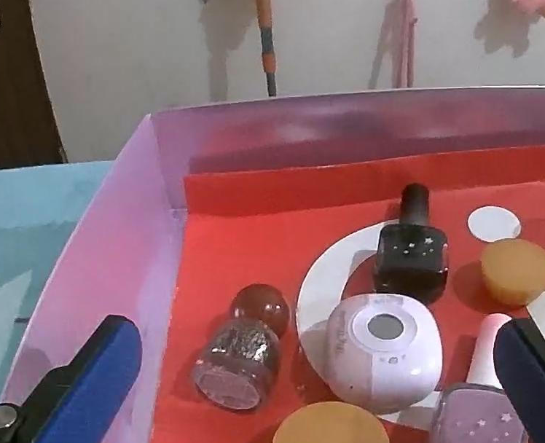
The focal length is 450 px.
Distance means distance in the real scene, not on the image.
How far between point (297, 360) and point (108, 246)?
9.1cm

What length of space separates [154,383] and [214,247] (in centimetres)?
9.0

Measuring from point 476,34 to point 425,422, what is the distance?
123.3 cm

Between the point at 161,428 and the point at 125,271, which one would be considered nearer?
the point at 161,428

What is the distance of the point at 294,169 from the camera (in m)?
0.25

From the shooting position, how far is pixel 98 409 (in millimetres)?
90

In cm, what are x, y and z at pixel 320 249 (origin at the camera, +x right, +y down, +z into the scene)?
(2.6, 1.5, 23.7)

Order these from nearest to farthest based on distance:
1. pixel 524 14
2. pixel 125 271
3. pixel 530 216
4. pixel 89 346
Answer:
1. pixel 89 346
2. pixel 125 271
3. pixel 530 216
4. pixel 524 14

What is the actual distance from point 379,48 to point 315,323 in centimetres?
110.4

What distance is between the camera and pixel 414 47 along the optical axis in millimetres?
1131

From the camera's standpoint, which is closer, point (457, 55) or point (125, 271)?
point (125, 271)

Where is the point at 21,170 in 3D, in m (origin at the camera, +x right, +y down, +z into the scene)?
(-0.226, -0.042, 0.356)

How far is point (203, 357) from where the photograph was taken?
0.522 ft

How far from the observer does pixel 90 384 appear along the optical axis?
88 mm

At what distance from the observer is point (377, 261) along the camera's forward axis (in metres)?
0.20

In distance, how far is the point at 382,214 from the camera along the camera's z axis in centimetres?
25.4

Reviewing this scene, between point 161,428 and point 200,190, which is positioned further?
point 200,190

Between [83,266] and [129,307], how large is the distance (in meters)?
0.04

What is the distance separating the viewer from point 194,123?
24.8 centimetres

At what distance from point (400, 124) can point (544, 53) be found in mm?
1221

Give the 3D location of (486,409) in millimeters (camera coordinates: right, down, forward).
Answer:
(70, 65, 129)

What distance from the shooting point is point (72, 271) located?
0.479 feet

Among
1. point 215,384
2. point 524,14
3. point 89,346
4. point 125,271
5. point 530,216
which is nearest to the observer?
point 89,346
